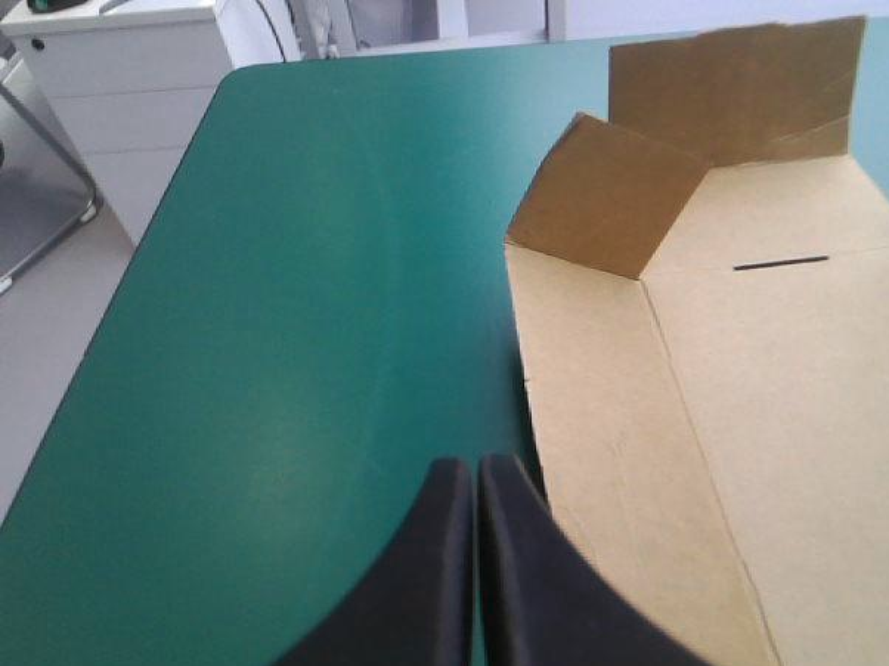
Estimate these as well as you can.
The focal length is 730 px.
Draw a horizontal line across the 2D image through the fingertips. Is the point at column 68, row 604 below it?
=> Yes.
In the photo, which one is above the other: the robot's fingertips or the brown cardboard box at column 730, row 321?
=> The brown cardboard box at column 730, row 321.
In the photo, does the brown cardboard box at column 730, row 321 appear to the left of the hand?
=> No.
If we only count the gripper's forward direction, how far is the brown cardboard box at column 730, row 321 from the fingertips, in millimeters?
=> Approximately 281 millimeters.
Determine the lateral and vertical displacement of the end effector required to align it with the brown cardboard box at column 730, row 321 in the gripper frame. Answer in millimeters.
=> Right: 148 millimeters / down: 75 millimeters.
